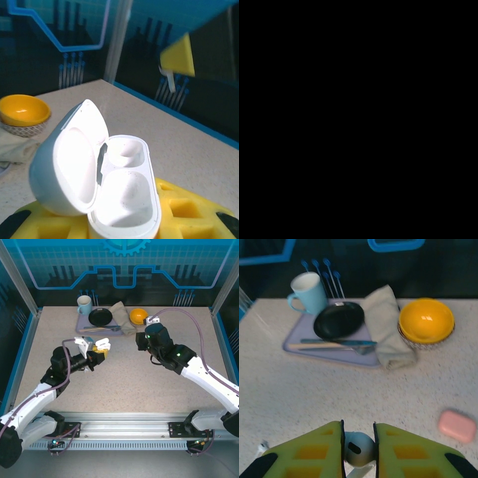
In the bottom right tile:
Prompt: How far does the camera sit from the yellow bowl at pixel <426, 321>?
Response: About 0.444 metres

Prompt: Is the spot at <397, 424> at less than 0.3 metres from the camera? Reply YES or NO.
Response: NO

